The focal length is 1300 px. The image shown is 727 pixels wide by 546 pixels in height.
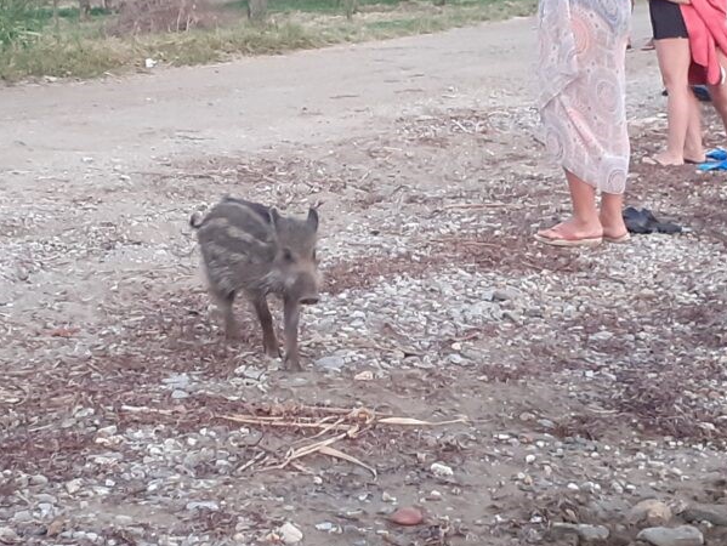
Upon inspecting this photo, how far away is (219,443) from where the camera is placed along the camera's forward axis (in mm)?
4508

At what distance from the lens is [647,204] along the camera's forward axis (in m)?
8.46

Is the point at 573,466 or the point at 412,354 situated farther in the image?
the point at 412,354

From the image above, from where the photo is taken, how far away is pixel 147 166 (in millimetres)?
9332

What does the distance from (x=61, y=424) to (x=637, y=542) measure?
6.88ft

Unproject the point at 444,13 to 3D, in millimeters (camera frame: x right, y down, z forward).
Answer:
(1503, -4789, 24138)

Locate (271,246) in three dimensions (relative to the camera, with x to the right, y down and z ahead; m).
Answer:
(-0.38, -0.11, 5.41)

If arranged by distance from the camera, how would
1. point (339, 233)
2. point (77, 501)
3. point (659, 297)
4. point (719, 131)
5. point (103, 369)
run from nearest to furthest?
point (77, 501)
point (103, 369)
point (659, 297)
point (339, 233)
point (719, 131)

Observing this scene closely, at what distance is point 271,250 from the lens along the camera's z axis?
17.7 feet

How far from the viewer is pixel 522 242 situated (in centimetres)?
747

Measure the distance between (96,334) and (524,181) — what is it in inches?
170

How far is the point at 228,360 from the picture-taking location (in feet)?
17.9

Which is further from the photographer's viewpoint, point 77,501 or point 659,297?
point 659,297

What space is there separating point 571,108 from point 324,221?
1742 mm

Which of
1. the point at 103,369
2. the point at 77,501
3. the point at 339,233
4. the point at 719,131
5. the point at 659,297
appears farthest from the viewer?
the point at 719,131

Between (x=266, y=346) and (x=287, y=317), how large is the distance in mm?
247

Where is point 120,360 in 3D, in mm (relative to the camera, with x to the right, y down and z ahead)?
(-1007, 365, 5399)

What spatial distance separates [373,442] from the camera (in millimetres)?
4580

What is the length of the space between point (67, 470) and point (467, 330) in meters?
2.25

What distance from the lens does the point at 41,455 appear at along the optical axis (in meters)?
4.39

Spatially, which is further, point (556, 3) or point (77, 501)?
point (556, 3)

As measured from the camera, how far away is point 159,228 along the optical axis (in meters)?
7.64

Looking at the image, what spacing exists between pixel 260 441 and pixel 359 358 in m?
1.02
